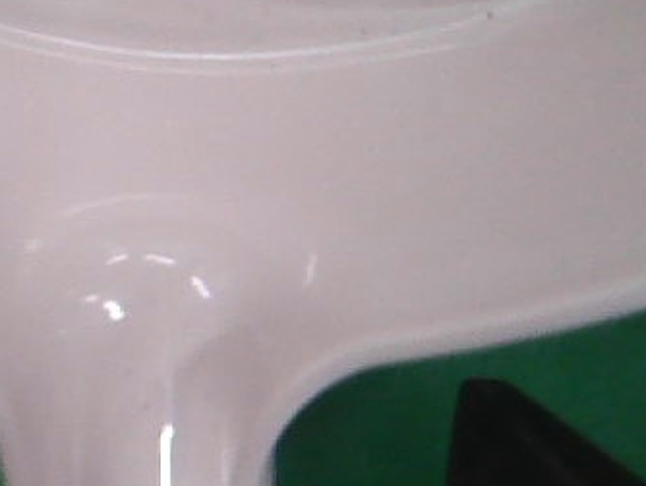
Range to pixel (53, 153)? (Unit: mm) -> 120 millimetres
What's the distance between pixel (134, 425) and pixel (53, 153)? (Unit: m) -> 0.038 metres
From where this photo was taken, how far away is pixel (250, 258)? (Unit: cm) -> 11.8 centimetres
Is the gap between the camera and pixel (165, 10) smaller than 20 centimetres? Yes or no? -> Yes
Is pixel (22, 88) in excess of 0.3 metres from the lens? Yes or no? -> No
